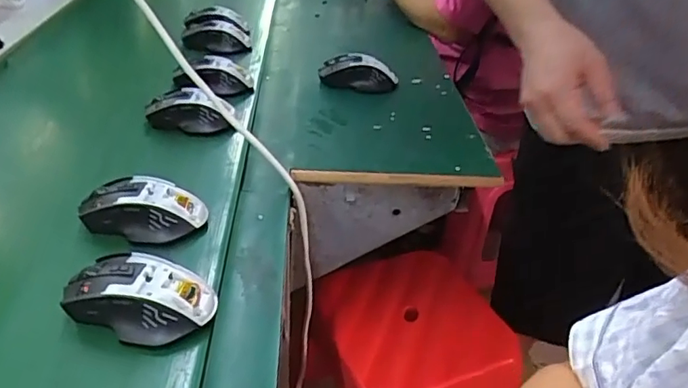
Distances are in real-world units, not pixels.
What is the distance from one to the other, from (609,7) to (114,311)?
60.2 centimetres

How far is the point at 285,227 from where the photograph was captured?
0.538 metres

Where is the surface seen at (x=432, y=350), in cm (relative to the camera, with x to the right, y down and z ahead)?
(13.3, 23.5, 81.7)

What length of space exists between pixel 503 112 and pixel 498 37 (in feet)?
0.529

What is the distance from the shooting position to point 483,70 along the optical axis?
3.669ft

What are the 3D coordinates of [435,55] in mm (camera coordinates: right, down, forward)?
(192, -291, 1143)

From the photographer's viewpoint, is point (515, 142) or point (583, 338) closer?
point (583, 338)

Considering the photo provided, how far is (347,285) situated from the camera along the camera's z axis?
91.1 centimetres

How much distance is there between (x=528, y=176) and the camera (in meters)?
0.827

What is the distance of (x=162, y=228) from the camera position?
508mm

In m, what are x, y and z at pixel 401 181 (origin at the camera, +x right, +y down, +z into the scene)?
(0.068, -0.015, 0.638)

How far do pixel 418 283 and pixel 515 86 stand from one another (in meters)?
0.479

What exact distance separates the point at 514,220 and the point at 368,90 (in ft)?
1.008

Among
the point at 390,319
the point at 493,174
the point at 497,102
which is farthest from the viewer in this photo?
the point at 497,102

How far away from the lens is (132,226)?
1.653 feet

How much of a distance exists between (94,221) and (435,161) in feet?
1.253

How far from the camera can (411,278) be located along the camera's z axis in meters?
0.919

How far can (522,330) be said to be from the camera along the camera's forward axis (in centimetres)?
100.9

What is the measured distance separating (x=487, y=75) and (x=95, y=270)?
0.896m

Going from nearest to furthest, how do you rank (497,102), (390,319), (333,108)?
1. (333,108)
2. (390,319)
3. (497,102)

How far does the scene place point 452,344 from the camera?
83.6 centimetres

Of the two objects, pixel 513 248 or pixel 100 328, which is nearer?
pixel 100 328

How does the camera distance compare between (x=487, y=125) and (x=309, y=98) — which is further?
(x=487, y=125)
